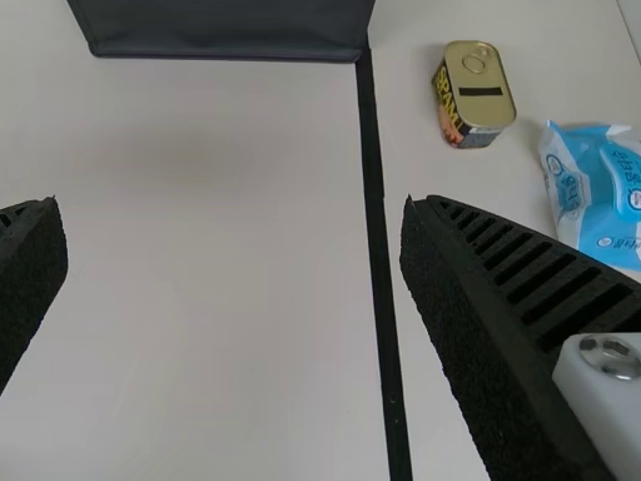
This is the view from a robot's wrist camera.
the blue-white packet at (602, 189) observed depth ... 0.414 meters
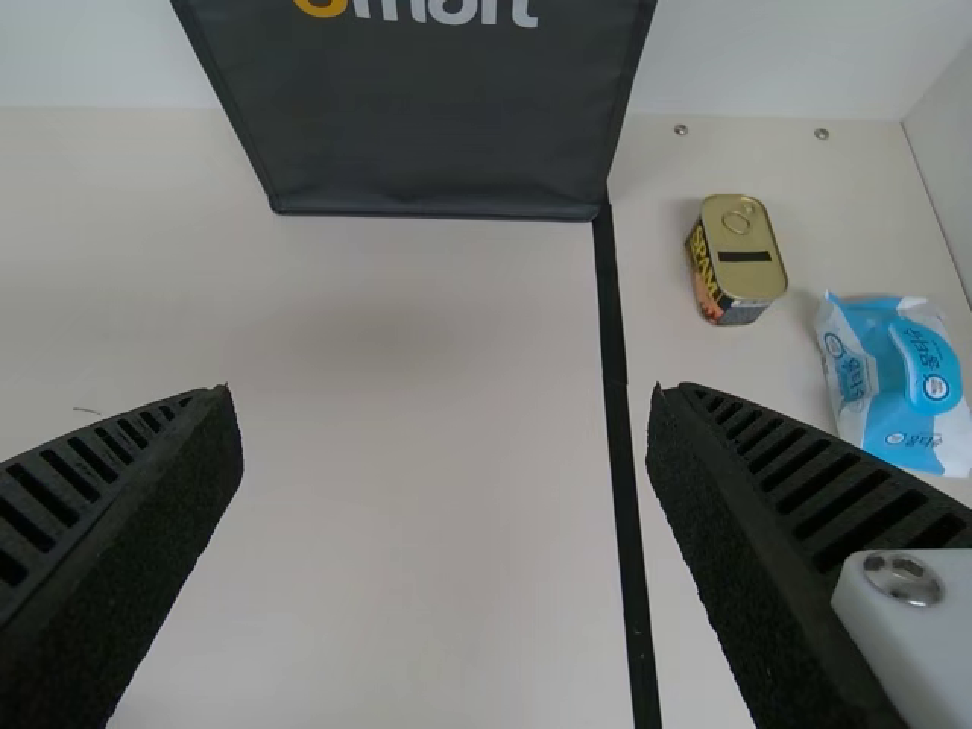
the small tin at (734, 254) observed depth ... 0.471 meters
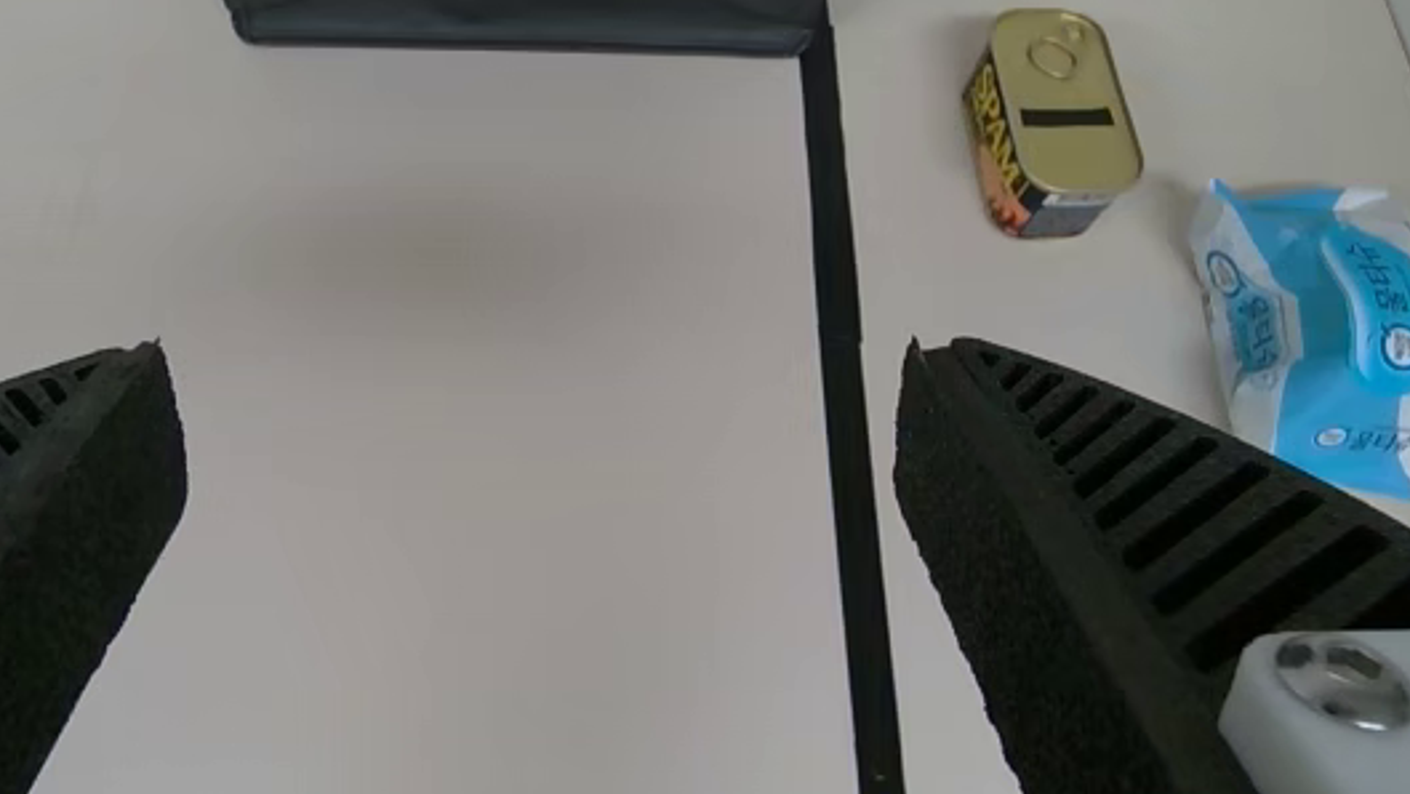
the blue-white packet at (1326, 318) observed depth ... 0.415 meters
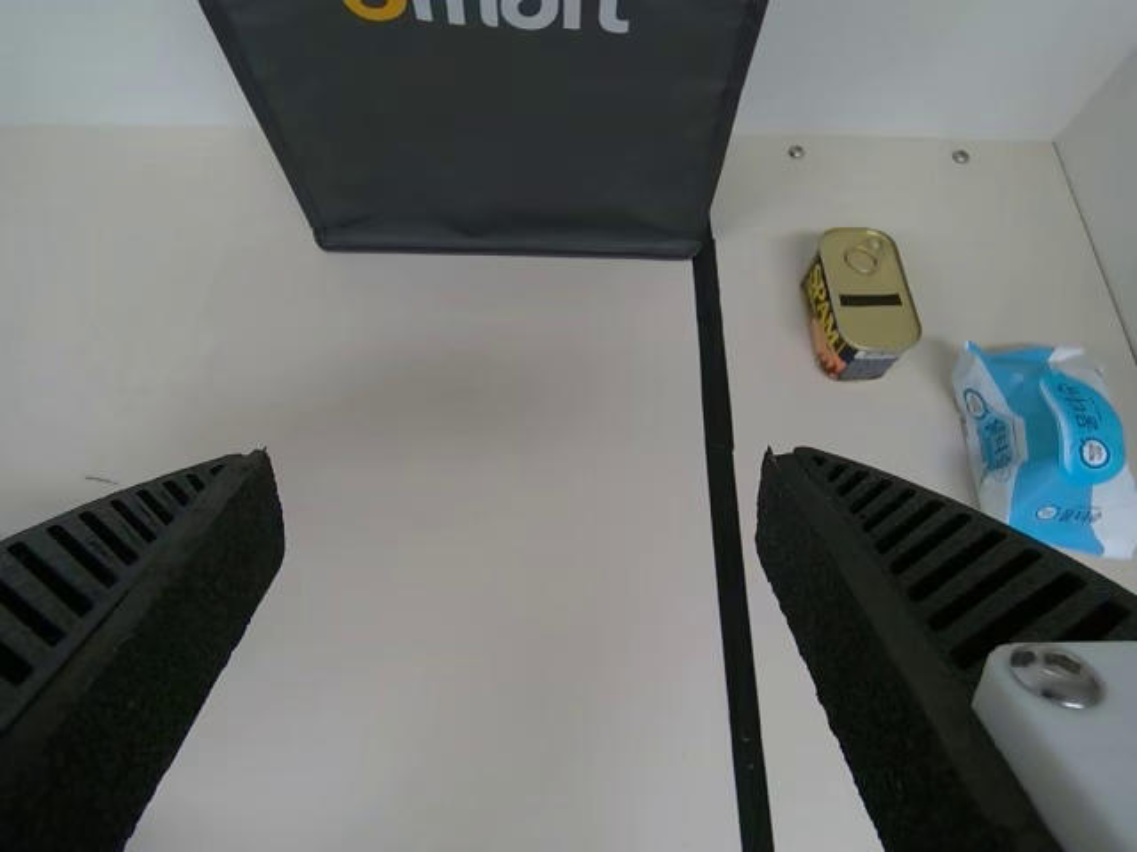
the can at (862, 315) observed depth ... 0.465 meters
